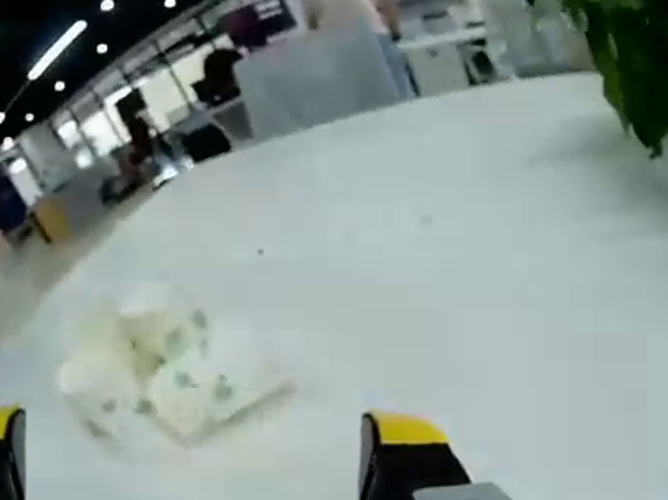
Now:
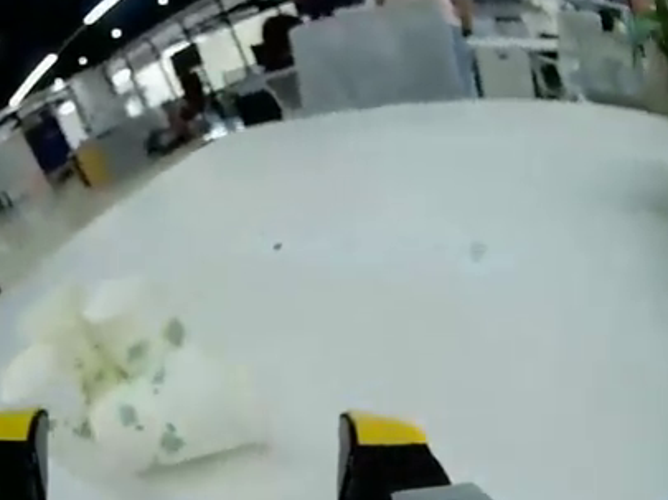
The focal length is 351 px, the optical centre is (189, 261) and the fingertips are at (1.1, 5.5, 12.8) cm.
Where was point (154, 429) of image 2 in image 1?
[207, 385]
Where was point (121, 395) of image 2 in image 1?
[172, 366]
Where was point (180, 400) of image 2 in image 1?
[225, 354]
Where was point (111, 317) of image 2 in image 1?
[151, 310]
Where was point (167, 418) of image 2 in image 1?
[218, 372]
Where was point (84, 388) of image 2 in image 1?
[136, 371]
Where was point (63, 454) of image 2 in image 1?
[124, 431]
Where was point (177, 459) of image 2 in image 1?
[229, 409]
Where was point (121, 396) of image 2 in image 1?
[173, 367]
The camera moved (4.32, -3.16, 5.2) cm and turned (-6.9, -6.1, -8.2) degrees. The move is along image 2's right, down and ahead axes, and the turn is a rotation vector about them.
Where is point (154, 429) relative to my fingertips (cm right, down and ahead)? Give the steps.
Same point in image 1: (207, 385)
Lens distortion: too large to triangulate
Estimated depth ≈ 16.2 cm
Right of the camera ≈ -1.8 cm
Down from the camera ≈ 8.5 cm
Offset = (right, down, depth) - fingertips = (-1.8, 8.5, 16.2) - (1.1, 5.5, 12.8) = (-2.9, 3.0, 3.4) cm
Is that point where the fingertips would close? no
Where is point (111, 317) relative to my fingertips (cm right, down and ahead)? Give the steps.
Same point in image 1: (151, 310)
Lens distortion: small
With the camera's turn undone = (151, 310) rotated by (6.9, 6.1, 8.2) degrees = (185, 264)
Parallax in x = 185 - 111 = 74 px
Pixels from centre = 185 - 189 = -4 px
Depth = (focal length * move right - pixels from centre * move ahead) / parallax = (351 * 4.32 - (-4) * 5.2) / 74 = (1516.32 - (-20.8)) / 74 = 1537.12 / 74 = 20.8 cm
Right of the camera = (x - centre x) * depth / focal length = (111 - 189) * 20.8 / 351 = -4.6 cm
Down from the camera = (y - centre y) * depth / focal length = (317 - 261) * 20.8 / 351 = 3.3 cm
Offset = (right, down, depth) - fingertips = (-4.6, 3.3, 20.8) - (1.1, 5.5, 12.8) = (-5.7, -2.2, 8.0) cm
Is that point where the fingertips would close? no
